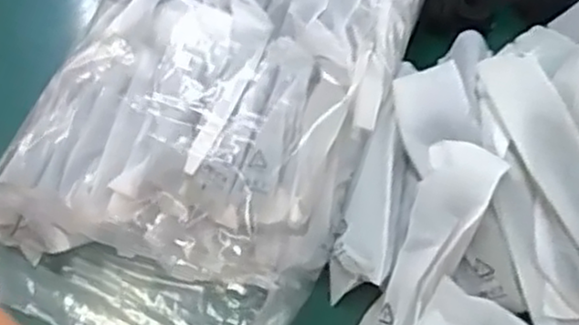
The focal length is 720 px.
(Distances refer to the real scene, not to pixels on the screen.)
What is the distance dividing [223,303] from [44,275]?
4.26 inches

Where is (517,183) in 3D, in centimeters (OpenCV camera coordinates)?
(13.3, 1.1, 43.9)

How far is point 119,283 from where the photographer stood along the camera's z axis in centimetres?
43.3

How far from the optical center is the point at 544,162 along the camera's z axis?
1.435 feet

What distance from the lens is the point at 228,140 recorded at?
409 millimetres

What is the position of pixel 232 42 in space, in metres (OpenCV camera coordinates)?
(-0.036, -0.075, 0.447)

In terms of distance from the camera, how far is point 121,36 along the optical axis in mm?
474

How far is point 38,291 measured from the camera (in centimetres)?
42.3

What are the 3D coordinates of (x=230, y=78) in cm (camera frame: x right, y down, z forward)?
(-3.6, -5.0, 43.1)

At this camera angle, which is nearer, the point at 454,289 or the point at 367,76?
the point at 454,289

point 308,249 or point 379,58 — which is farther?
point 379,58

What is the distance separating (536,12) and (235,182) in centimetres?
30.9

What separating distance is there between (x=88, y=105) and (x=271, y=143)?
131 millimetres

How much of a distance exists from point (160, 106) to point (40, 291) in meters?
0.130

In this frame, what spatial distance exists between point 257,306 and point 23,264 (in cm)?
14.2

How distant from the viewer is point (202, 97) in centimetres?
42.3

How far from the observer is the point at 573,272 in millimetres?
427

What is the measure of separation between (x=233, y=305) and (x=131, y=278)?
0.206 feet

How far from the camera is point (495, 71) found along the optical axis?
1.487ft

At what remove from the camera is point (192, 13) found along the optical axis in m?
0.457
